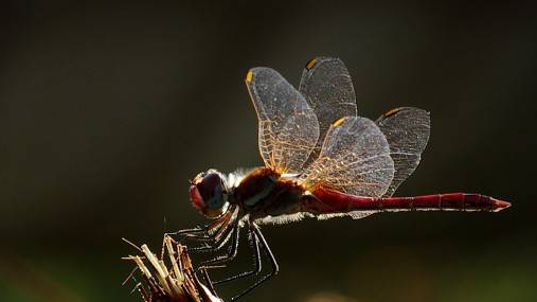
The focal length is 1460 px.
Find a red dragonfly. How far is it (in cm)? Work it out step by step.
Pixel: (316, 165)
Edge pixels: (173, 232), (427, 130)
Apparent size = √((427 - 173)² + (232 - 130)²) = 274 px
True size ≈ 3.6 cm
Distance = focal length · true size / apparent size = 1460 · 3.6 / 274 = 19.2 cm
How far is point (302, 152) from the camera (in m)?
0.19
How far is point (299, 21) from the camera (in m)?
0.28
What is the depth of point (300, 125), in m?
0.19
